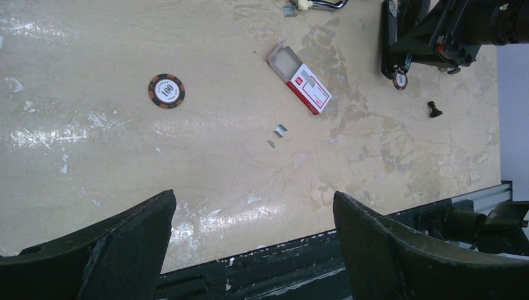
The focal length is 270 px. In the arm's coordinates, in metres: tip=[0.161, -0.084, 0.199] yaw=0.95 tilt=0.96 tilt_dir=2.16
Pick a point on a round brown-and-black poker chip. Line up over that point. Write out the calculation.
Round brown-and-black poker chip: at (166, 87)
Where the gripper would land: (187, 177)
Offset right in the image ~ -0.027 m
Offset up in the image ~ 0.103 m
Image right, in the arm's axes = (cos(yaw), sin(yaw)) = (cos(0.95), sin(0.95)) = (0.582, 0.813)
Image up, in the arm's axes = (-sin(yaw), cos(yaw)) = (-0.813, 0.582)
Move = offset right * image right + offset up * image up = -0.027 * (0.582, 0.813) + 0.103 * (-0.813, 0.582) = (-0.099, 0.038) m
Goal = tip + move = (0.161, -0.084) + (-0.099, 0.038) = (0.062, -0.046) m
Length of the move = sqrt((-0.099)**2 + 0.038**2) = 0.106 m
Already lined up (within 0.02 m)? 0.106 >= 0.02, so no
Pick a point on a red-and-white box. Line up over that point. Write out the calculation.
Red-and-white box: at (300, 79)
Where the gripper would land: (187, 177)
Offset right in the image ~ 0.149 m
Offset up in the image ~ 0.134 m
Image right, in the arm's axes = (cos(yaw), sin(yaw)) = (cos(0.95), sin(0.95)) = (0.582, 0.813)
Image up, in the arm's axes = (-sin(yaw), cos(yaw)) = (-0.813, 0.582)
Move = offset right * image right + offset up * image up = 0.149 * (0.582, 0.813) + 0.134 * (-0.813, 0.582) = (-0.022, 0.199) m
Goal = tip + move = (0.161, -0.084) + (-0.022, 0.199) = (0.139, 0.115) m
Length of the move = sqrt((-0.022)**2 + 0.199**2) = 0.200 m
Already lined up (within 0.02 m)? 0.200 >= 0.02, so no
